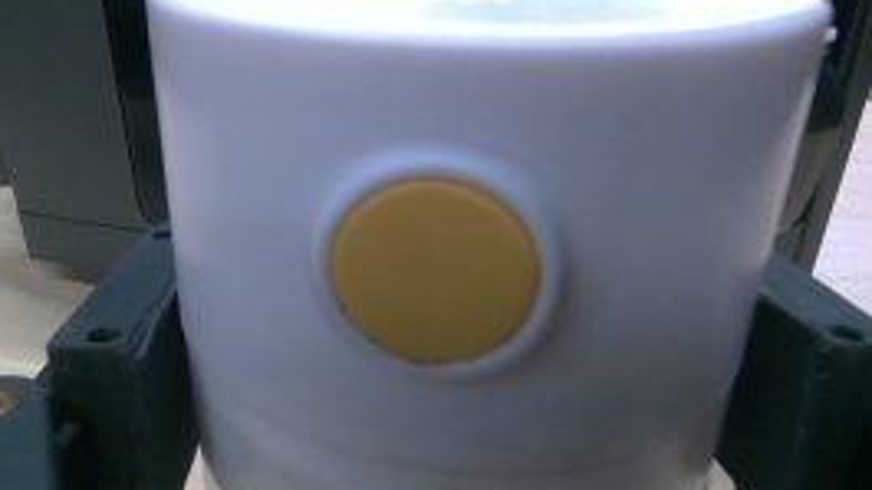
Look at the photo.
sensor-to-round yellow button at (436, 271) distance (m): 0.055
the round yellow button at (436, 271) real width (m): 0.016
